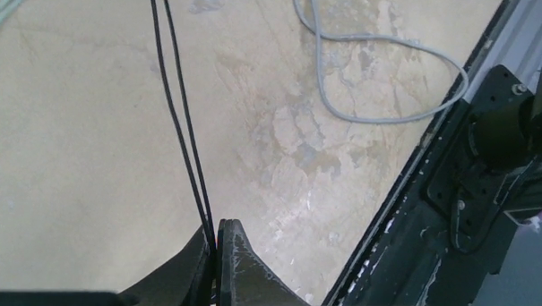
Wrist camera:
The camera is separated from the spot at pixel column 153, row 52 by 32.2 cm.
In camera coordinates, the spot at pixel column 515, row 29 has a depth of 49.4 cm.
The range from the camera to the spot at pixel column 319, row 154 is 35.8 cm.
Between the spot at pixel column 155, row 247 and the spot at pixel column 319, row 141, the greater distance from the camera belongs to the spot at pixel column 319, row 141.
